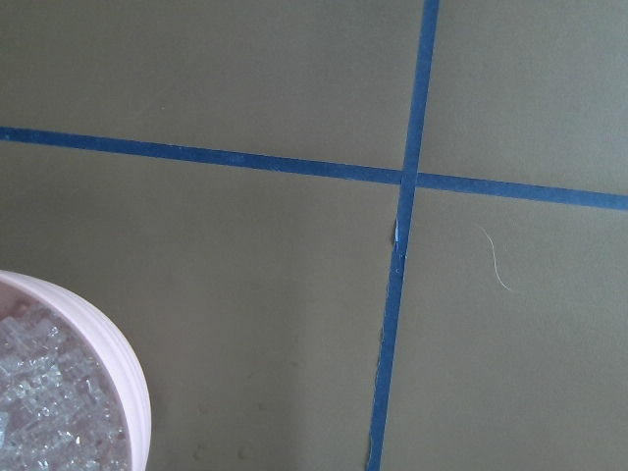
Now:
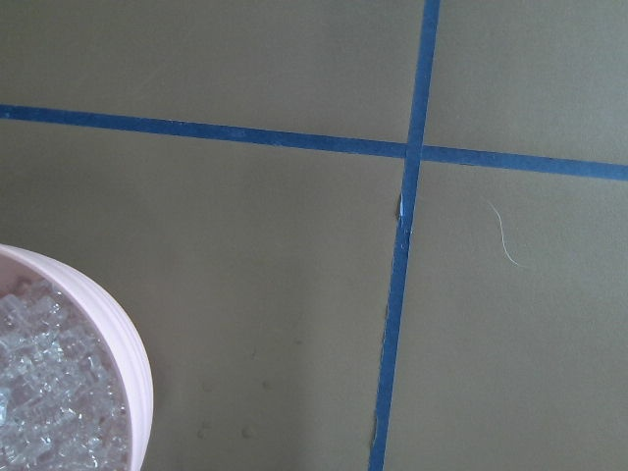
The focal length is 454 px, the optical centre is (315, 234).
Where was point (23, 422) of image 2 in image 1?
[20, 446]
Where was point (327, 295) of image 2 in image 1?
[323, 318]
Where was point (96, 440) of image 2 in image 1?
[93, 462]
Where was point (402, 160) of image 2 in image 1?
[398, 186]
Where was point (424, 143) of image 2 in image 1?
[419, 170]
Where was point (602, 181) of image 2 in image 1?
[591, 209]
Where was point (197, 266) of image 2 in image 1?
[195, 288]
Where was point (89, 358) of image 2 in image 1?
[87, 381]
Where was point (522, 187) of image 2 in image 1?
[514, 214]
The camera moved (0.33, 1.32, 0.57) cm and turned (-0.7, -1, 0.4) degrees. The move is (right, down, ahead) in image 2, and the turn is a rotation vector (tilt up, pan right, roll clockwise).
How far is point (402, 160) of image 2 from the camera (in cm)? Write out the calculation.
In image 1: (398, 186)
Lens distortion: small
With the camera's turn undone = (398, 186) rotated by (0.7, 1, -0.4) degrees = (406, 180)
Parallax in y = 180 − 160 = 20 px
Pixels from centre = 180 − 234 = -54 px
Depth = (focal length × move down − pixels from centre × move ahead) ÷ parallax = (454 × 1.32 − (-54) × 0.57) ÷ 20 = (599.28 − (-30.78)) ÷ 20 = 630.06 ÷ 20 = 31.5 cm
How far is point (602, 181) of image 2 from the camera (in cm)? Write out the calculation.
In image 1: (591, 209)
Lens distortion: small
With the camera's turn undone = (591, 209) rotated by (0.7, 1, -0.4) degrees = (602, 201)
Parallax in y = 201 − 181 = 20 px
Pixels from centre = 201 − 234 = -33 px
Depth = (focal length × move down − pixels from centre × move ahead) ÷ parallax = (454 × 1.32 − (-33) × 0.57) ÷ 20 = (599.28 − (-18.81)) ÷ 20 = 618.09 ÷ 20 = 30.9 cm
